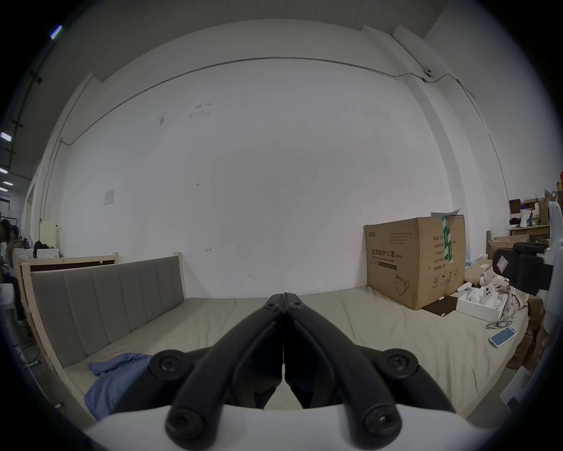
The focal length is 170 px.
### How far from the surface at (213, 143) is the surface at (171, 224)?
79.7 cm

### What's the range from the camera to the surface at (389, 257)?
92.9 cm

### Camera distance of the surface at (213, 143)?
129.0 cm

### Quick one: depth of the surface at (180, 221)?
122.5 cm

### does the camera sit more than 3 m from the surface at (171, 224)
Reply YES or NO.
NO

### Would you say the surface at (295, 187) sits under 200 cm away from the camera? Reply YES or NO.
YES

